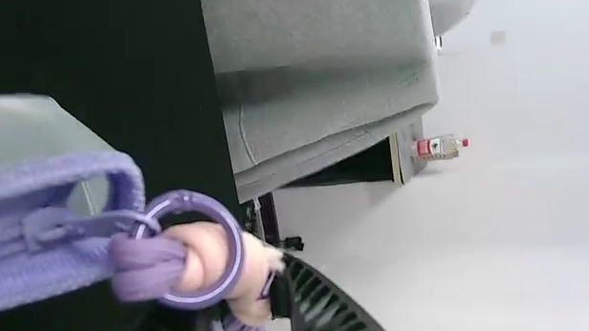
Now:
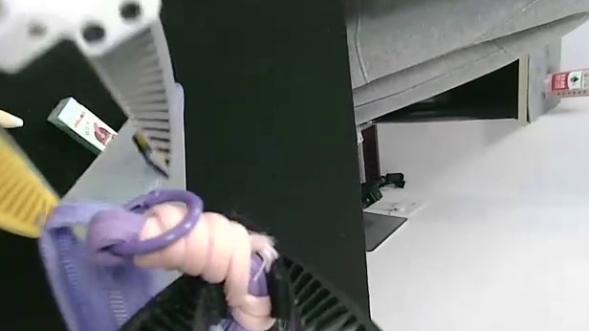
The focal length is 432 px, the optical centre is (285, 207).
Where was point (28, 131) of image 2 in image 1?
out of view
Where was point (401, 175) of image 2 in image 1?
[299, 238]
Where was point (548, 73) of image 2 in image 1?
[413, 140]
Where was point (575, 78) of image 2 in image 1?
[435, 144]
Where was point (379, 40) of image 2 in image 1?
[261, 127]
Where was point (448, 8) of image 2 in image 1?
[319, 99]
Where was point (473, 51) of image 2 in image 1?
[344, 135]
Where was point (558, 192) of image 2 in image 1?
[436, 245]
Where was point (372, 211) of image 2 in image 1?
hidden
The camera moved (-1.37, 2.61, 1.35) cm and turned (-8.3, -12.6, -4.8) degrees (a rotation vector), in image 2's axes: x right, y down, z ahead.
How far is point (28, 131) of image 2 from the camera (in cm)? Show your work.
In image 1: out of view, so can't triangulate
Estimated depth: about 25.9 cm
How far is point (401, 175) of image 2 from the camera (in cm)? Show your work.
In image 1: (299, 238)
Lens distortion: small
Without the rotation = (299, 238) rotated by (8.3, 12.6, 4.8) degrees = (396, 180)
Shift in x = 396 - 401 = -5 px, too small to triangulate
Estimated depth: about 180.1 cm
